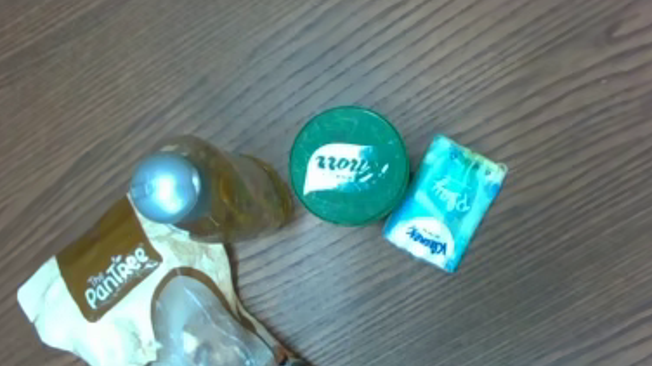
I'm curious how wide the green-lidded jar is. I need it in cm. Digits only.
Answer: 6.3
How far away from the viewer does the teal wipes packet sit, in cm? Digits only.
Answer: 35.2
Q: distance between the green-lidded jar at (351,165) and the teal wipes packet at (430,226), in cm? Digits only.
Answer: 8.4
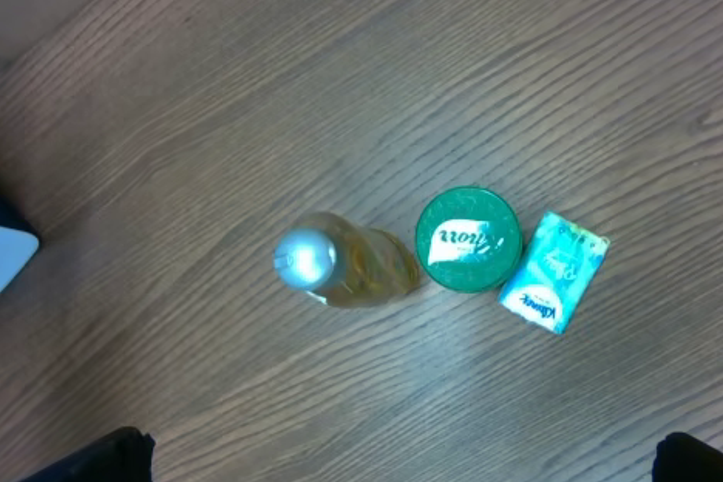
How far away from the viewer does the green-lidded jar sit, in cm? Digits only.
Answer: 29.9
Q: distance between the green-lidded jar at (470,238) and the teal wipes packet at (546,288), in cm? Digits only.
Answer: 8.5
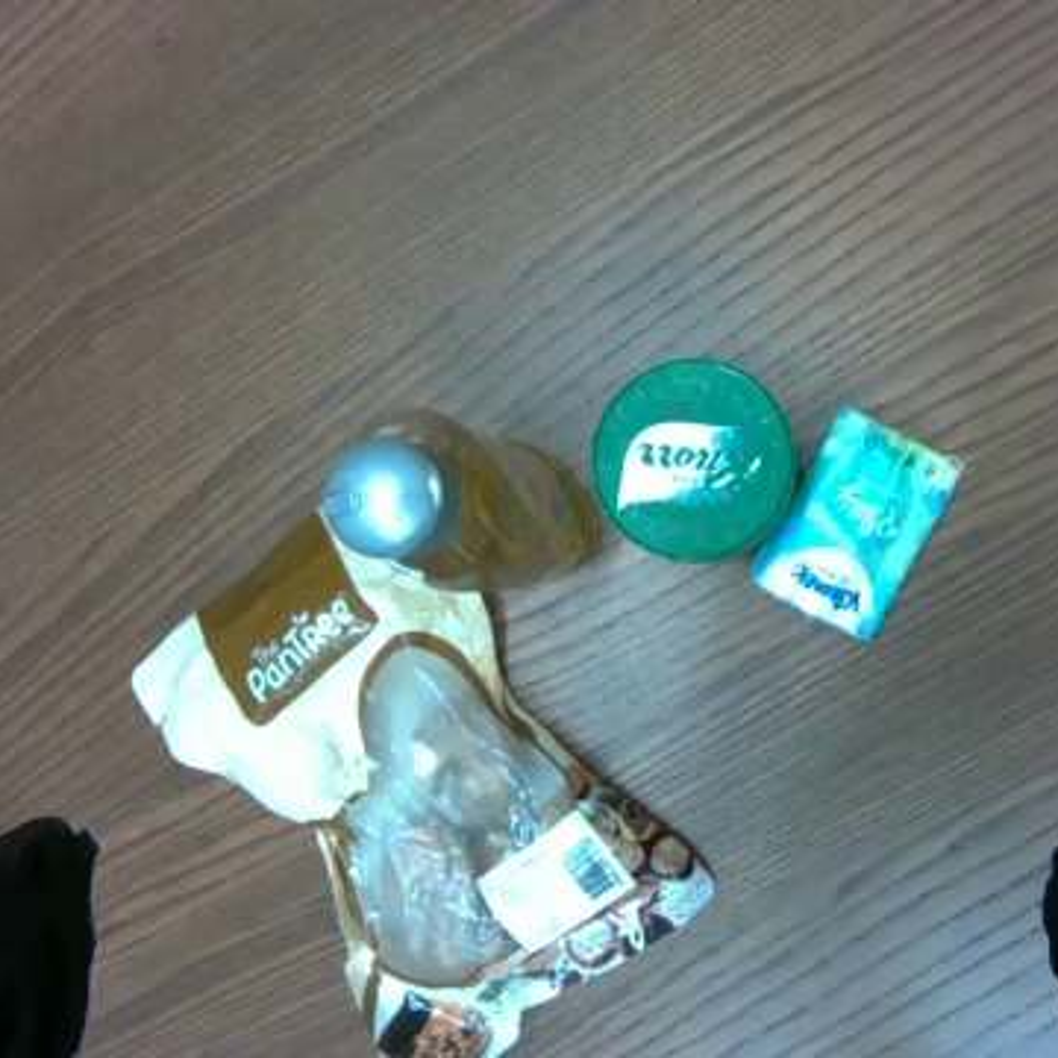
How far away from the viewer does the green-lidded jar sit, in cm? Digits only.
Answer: 29.9
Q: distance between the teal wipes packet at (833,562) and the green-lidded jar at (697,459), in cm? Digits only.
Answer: 8.4
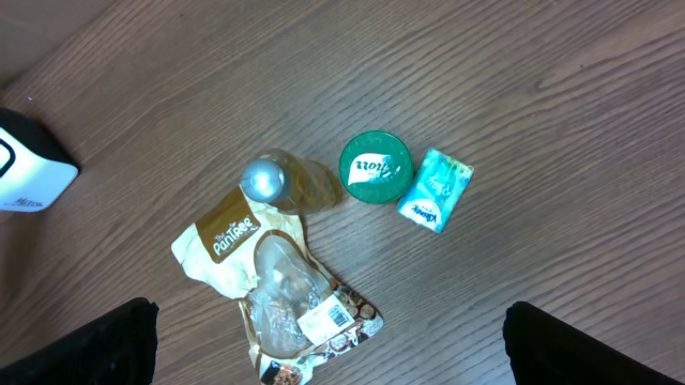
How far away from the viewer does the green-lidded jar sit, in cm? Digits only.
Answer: 29.9
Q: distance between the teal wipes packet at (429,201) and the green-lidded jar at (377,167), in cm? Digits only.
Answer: 8.5
